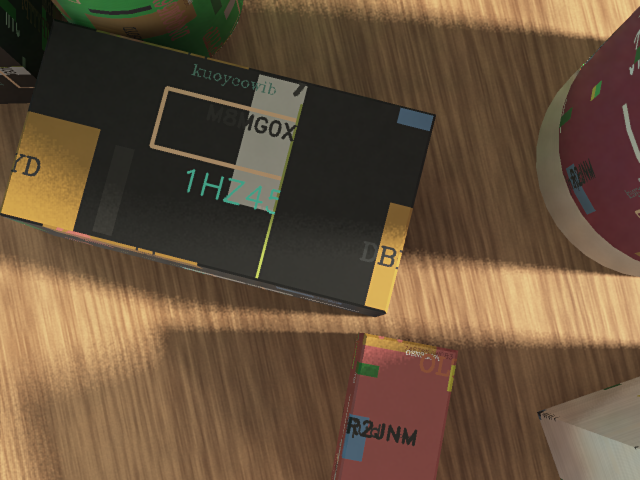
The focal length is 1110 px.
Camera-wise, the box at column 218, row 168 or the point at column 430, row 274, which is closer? The box at column 218, row 168.
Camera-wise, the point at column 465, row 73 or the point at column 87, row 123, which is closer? The point at column 87, row 123.
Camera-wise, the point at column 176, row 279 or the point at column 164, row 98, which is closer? The point at column 164, row 98.
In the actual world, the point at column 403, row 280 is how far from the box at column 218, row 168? 10.1 centimetres.
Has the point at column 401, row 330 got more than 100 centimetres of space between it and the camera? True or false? False.
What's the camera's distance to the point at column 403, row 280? 41.2 centimetres.
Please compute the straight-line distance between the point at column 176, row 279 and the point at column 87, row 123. 8.8 centimetres.
